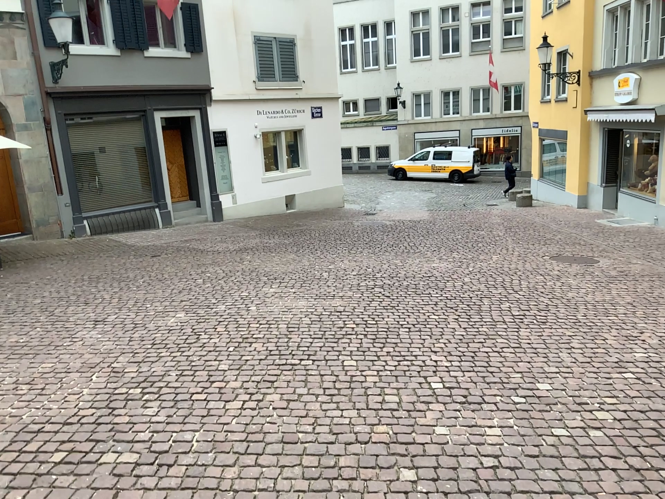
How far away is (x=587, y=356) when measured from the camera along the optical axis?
447cm

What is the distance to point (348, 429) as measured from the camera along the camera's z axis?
320cm

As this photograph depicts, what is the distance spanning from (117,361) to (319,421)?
192cm

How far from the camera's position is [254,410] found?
3.44 metres

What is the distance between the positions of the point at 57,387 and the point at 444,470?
2646mm

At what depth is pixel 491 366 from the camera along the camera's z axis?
4250 millimetres

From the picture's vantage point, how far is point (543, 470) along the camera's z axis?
109 inches

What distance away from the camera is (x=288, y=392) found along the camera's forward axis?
3725mm

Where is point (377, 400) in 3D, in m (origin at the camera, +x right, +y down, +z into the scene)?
(0.32, 0.98, 3.59)

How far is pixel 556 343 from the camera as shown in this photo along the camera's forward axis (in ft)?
15.9

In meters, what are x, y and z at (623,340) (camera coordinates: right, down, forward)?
(2.60, 0.79, 4.85)

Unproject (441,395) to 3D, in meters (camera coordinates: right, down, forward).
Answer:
(0.76, 0.97, 3.68)

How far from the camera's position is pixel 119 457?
287 cm

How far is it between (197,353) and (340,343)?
122cm

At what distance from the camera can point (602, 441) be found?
3.05m

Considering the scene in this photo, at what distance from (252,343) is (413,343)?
141 cm
